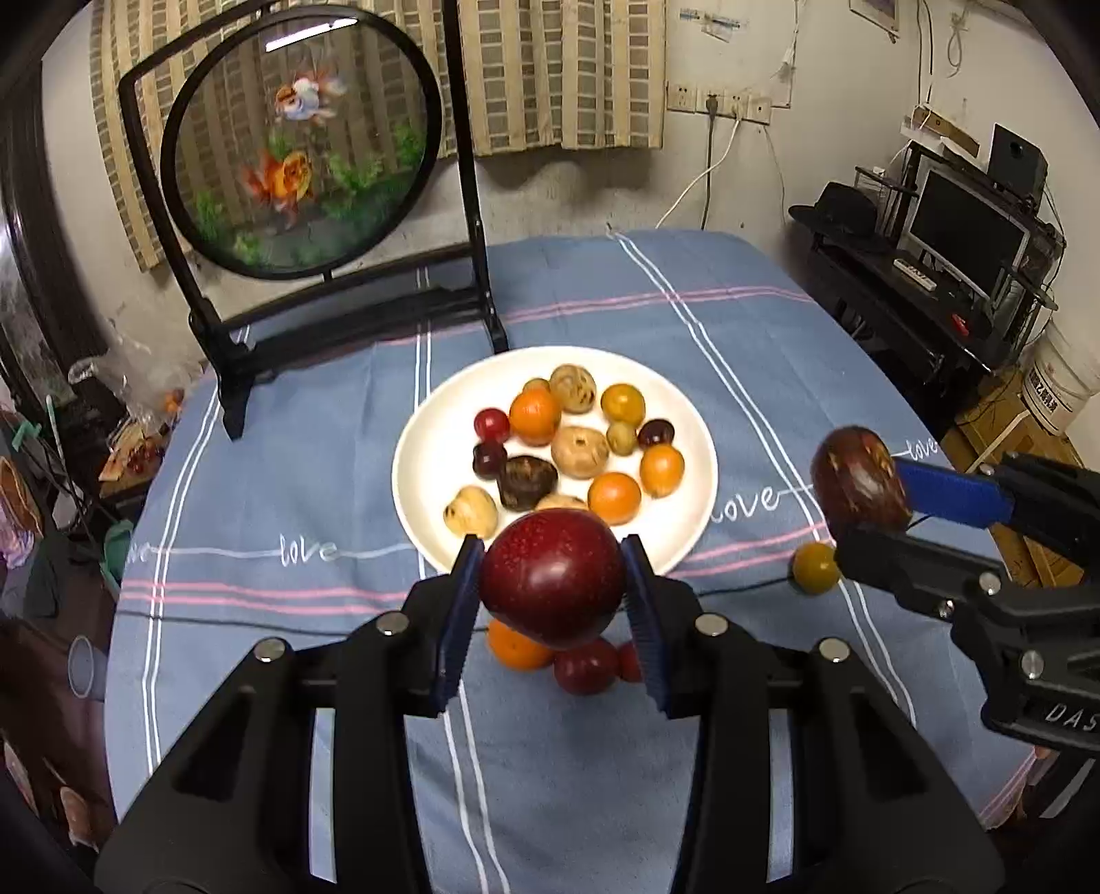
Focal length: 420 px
Would a student be correct in claiming the camera is closer to the small red tomato located at (586, 668) than to the dark red fruit located at (551, 572)?
Options: no | yes
no
Suppose you skip the small red tomato located at (586, 668) except when it is farther from the camera than the dark red fruit located at (551, 572). Do you skip the small red tomato located at (586, 668)?
Options: no | yes
no
